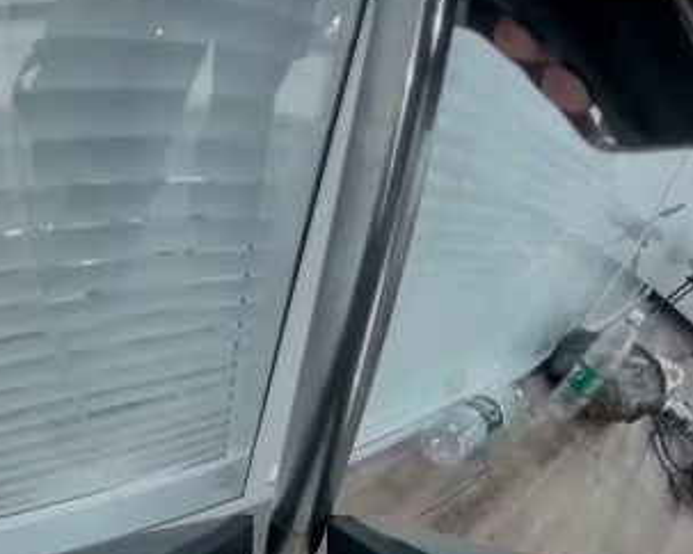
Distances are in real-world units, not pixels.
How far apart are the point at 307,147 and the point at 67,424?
30.7 cm

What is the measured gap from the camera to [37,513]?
242 mm

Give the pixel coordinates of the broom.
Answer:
(362, 225)

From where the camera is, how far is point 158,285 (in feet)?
0.739

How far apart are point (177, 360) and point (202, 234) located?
11.7 centimetres

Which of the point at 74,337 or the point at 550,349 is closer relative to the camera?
the point at 74,337

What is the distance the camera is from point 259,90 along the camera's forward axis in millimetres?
205

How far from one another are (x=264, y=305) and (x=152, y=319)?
0.093 metres

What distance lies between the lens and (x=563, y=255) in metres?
0.614

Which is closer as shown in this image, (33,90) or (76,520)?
(33,90)

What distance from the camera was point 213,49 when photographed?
0.584 ft

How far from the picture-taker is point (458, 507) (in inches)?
20.30

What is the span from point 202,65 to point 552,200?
471 millimetres

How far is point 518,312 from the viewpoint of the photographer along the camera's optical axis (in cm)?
64.4

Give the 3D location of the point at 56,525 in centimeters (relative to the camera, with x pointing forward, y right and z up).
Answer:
(25.3, -34.1, -28.1)

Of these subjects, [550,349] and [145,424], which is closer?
[145,424]

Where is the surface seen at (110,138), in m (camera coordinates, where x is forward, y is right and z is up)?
(0.167, -0.127, 0.083)

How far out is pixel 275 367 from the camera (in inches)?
12.74
